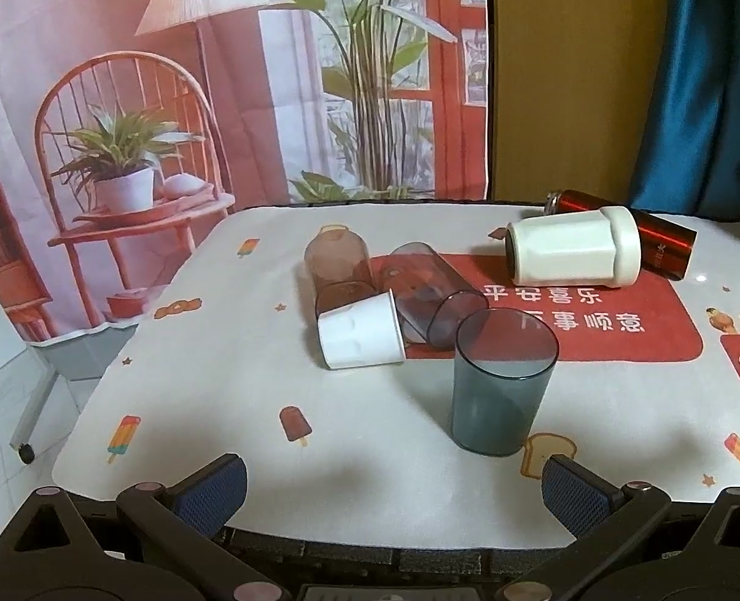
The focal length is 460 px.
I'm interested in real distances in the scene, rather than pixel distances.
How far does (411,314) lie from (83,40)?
794 millimetres

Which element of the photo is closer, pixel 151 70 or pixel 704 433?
pixel 704 433

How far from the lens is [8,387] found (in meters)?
1.175

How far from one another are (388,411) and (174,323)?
0.277 metres

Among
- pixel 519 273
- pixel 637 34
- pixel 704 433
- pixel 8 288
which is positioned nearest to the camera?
pixel 704 433

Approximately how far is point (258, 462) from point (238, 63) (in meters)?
0.674

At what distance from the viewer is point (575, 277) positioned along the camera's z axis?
17.57 inches

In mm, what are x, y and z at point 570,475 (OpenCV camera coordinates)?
(56, 48, 112)

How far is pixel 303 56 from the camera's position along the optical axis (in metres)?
0.710

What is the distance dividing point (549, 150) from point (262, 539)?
0.731 metres

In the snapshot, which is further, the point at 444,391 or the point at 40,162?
the point at 40,162

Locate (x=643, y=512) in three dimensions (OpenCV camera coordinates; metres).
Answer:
(0.056, 0.043, 0.075)

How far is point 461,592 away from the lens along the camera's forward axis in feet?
0.183

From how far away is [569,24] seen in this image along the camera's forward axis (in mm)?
576

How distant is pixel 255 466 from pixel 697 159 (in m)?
0.713

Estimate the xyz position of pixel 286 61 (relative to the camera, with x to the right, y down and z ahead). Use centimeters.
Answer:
(-14.8, -41.9, 71.2)

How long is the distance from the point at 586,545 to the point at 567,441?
284 mm

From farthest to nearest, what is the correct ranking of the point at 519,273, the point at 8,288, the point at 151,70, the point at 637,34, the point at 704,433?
the point at 8,288, the point at 151,70, the point at 637,34, the point at 519,273, the point at 704,433

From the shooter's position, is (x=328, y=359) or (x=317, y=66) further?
(x=317, y=66)

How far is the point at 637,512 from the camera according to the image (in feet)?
0.247

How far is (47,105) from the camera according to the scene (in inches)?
26.84

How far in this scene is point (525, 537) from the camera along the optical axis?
0.261 metres

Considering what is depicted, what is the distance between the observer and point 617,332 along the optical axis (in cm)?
41.0
